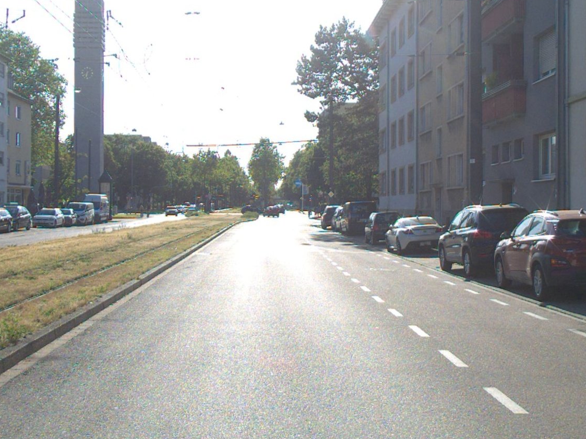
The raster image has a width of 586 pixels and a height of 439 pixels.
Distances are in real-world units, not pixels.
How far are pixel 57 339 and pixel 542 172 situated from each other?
21721 mm

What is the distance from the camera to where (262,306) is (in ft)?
47.5

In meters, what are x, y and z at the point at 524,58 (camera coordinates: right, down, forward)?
(8.05, -5.33, 29.20)

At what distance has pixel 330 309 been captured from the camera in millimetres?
14133

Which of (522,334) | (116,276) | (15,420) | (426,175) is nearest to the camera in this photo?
(15,420)

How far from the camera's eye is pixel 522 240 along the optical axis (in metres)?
16.8

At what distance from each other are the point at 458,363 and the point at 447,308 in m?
5.41

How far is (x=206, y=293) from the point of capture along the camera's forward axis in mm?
16476

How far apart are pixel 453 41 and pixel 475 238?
2262 cm

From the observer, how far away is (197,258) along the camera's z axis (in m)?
27.5

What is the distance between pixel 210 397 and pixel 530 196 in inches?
916

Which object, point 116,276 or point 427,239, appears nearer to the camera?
point 116,276

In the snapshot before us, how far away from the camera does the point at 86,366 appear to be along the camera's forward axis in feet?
28.8

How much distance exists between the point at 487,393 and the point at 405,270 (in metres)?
16.8

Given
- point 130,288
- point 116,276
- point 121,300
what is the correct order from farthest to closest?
1. point 116,276
2. point 130,288
3. point 121,300

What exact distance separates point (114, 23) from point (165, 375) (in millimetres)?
18253

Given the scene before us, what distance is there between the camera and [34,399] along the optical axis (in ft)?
23.6

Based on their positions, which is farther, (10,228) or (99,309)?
(10,228)

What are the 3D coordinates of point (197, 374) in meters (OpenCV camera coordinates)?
(-0.95, 1.47, 8.41)

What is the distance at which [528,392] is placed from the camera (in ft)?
25.3

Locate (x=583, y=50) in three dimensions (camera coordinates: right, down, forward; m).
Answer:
(8.34, -4.62, 24.15)

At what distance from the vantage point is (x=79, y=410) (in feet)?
22.2

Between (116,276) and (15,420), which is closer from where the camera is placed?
(15,420)
